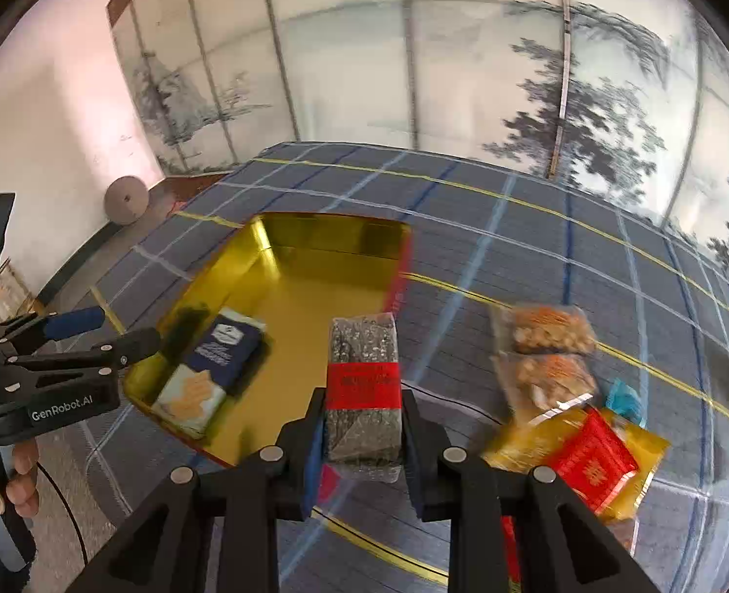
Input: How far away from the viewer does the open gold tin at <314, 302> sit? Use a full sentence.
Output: Relative to the camera, the open gold tin at <314, 302> sits at a depth of 277 millimetres.
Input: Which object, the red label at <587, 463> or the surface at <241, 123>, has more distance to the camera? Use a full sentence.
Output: For the red label at <587, 463> versus the surface at <241, 123>, the deeper object is the surface at <241, 123>.
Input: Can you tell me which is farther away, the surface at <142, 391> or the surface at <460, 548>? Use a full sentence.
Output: Out of the surface at <142, 391> and the surface at <460, 548>, the one further from the camera is the surface at <142, 391>.
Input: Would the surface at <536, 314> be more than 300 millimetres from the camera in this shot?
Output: no
